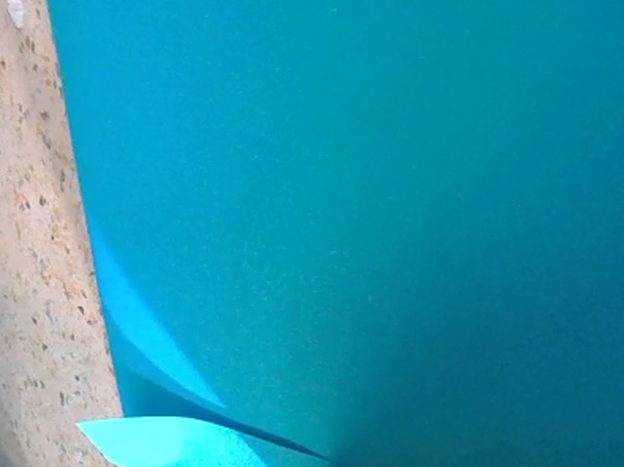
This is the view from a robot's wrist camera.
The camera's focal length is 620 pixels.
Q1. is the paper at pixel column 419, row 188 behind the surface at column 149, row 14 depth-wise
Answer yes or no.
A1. No.

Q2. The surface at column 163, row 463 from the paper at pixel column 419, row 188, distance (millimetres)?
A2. 83 mm.

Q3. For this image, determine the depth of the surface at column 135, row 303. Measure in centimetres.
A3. 11.9 cm.

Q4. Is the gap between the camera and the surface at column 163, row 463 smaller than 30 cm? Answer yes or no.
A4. Yes.

